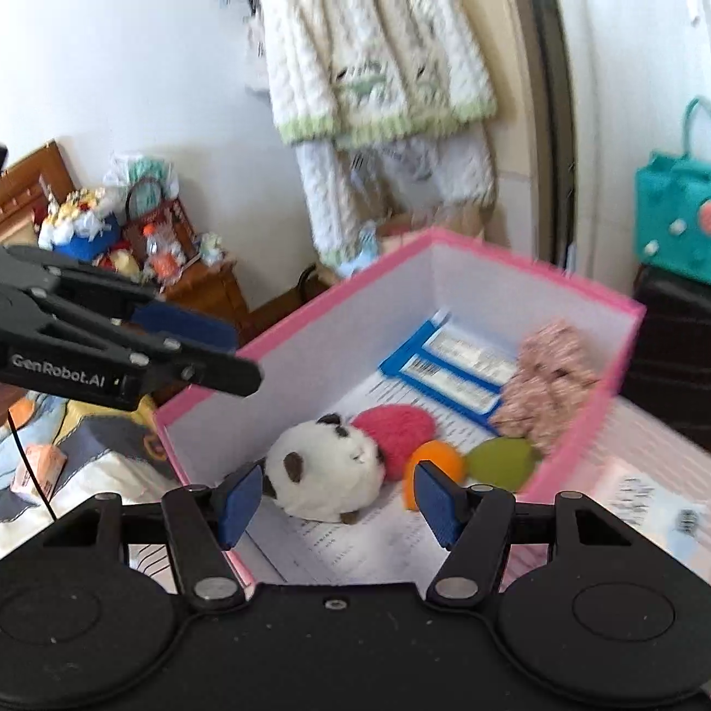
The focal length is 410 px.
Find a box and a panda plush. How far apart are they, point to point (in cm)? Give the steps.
Box: at (320, 351), depth ≈ 33.0 cm
Panda plush: at (324, 467), depth ≈ 25.1 cm
Gap in the image plane ≈ 7.7 cm
Depth gap = 33.0 - 25.1 = 7.9 cm
Total distance = √(gap in the image plane² + depth gap²) = √(7.7² + 7.9²) = 11.0 cm
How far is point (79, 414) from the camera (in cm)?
83.2
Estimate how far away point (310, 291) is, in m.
1.67
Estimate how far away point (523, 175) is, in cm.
98.0
